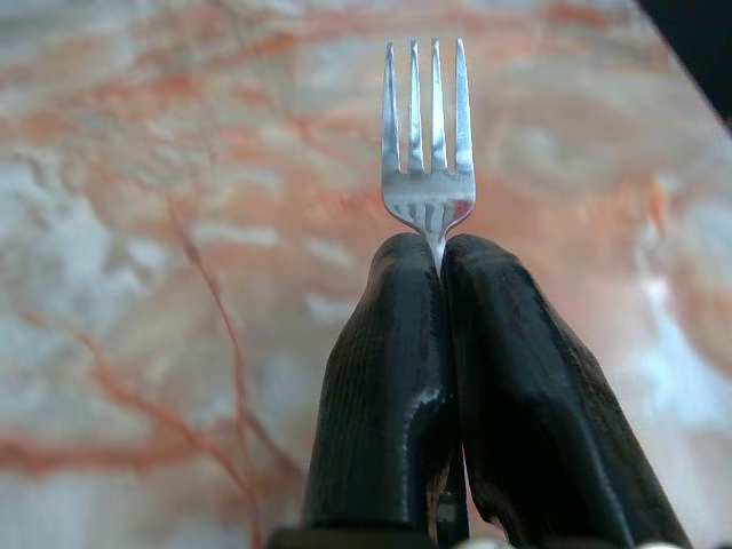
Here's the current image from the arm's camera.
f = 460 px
In this photo, does the silver fork near (429, 189) lie less than 16 centimetres from the point the shot was taken from?
Yes
The spot at (49, 434) nearer to the lens than the spot at (689, 262)?
Yes
Can you tell if the spot at (225, 280) is closer to the camera than the spot at (192, 187)?
Yes
Quick check: how far is the silver fork near (429, 189) from the spot at (655, 185)? A rough figure will do. Don't use digits.
Fourteen centimetres
